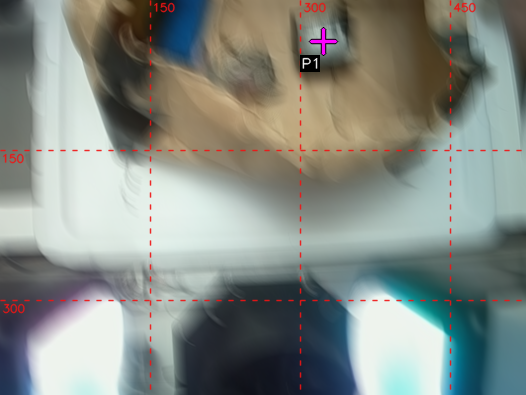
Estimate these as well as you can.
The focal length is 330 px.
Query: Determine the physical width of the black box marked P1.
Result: My estimate is 0.047 metres.
